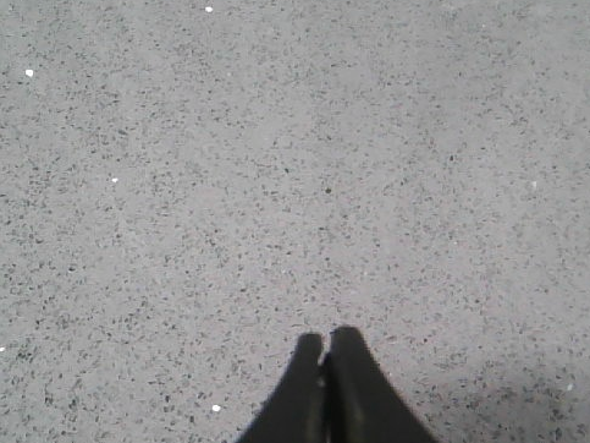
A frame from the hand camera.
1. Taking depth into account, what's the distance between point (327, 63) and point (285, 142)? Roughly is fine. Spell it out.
seven centimetres
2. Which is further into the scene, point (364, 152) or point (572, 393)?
point (364, 152)
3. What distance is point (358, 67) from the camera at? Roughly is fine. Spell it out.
thirty-eight centimetres
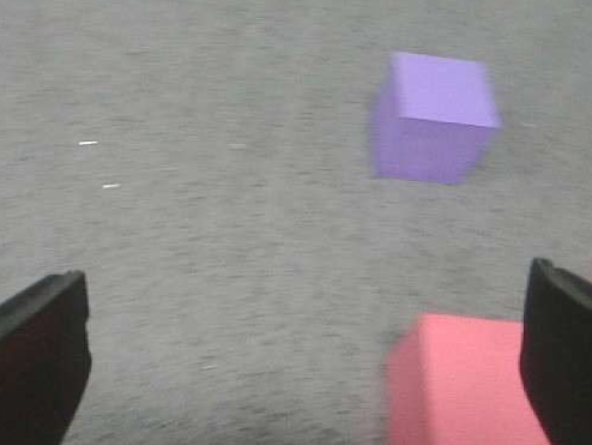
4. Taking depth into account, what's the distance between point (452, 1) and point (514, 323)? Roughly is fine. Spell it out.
thirty-five centimetres
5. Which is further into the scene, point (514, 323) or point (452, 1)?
point (452, 1)
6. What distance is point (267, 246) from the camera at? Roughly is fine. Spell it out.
thirty-five centimetres
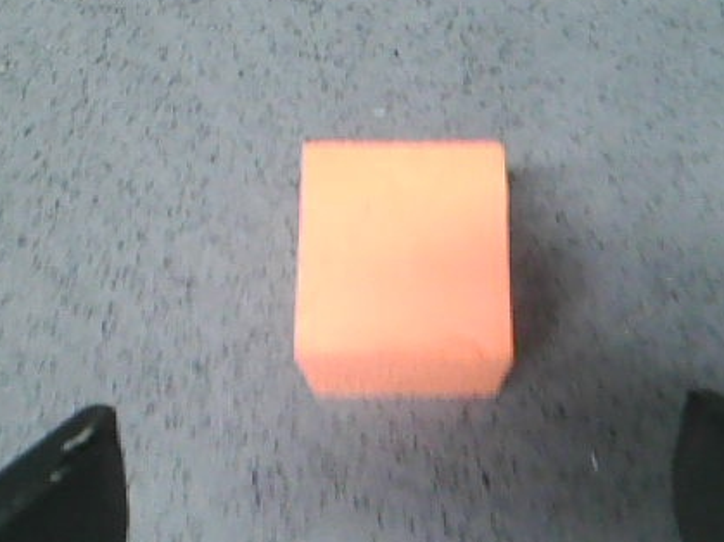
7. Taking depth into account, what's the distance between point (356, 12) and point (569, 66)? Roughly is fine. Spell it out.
nine centimetres
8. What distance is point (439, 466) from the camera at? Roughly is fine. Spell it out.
twenty-eight centimetres
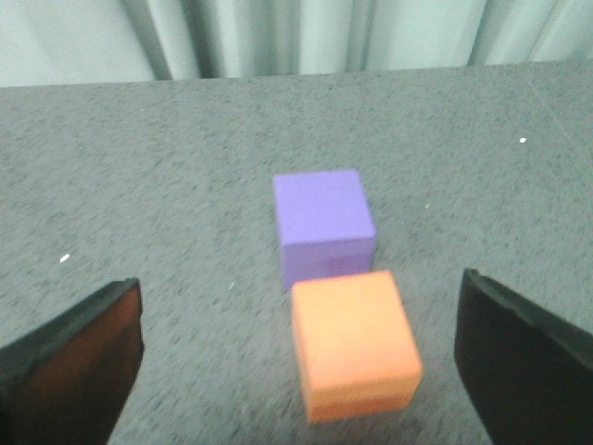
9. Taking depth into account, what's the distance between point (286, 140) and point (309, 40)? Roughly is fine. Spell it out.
thirteen centimetres
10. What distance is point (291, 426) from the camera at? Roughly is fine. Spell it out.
twenty-seven centimetres
